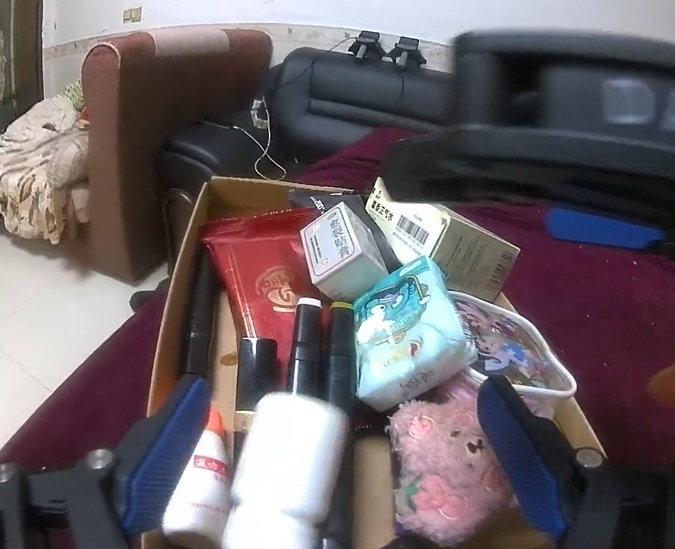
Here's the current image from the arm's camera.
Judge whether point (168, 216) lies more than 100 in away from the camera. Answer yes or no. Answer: No
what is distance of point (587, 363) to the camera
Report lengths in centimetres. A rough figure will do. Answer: About 25 cm
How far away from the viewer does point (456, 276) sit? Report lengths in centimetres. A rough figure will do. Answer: About 23 cm
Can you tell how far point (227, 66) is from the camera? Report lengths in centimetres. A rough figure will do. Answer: About 135 cm
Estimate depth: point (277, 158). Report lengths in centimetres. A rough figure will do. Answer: About 146 cm
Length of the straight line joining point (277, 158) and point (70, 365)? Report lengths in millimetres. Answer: About 1108 mm
